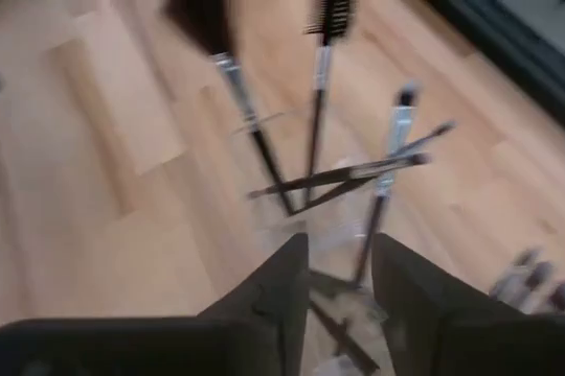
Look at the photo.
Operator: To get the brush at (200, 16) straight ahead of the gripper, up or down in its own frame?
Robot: up
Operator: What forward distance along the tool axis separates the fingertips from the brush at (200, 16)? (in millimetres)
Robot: 50 millimetres
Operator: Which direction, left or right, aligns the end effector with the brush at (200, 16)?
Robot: left
